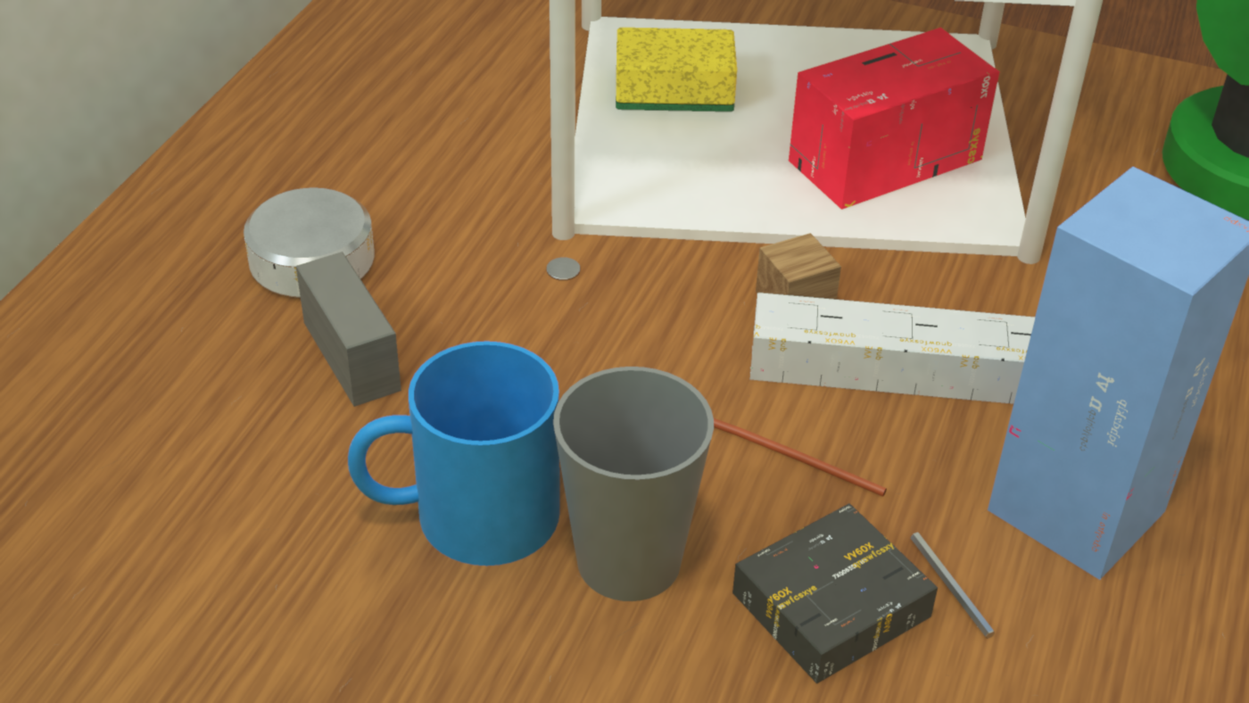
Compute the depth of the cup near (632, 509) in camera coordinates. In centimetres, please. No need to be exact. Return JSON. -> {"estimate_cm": 86}
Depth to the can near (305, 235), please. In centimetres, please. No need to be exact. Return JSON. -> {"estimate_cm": 111}
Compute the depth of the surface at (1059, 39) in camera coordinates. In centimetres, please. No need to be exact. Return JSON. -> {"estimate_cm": 138}
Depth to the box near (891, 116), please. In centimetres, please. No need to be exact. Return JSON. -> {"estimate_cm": 115}
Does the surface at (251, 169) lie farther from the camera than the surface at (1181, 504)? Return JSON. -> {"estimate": true}
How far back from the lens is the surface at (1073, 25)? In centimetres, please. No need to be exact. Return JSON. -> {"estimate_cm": 103}
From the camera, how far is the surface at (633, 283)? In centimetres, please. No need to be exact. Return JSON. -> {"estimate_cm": 113}
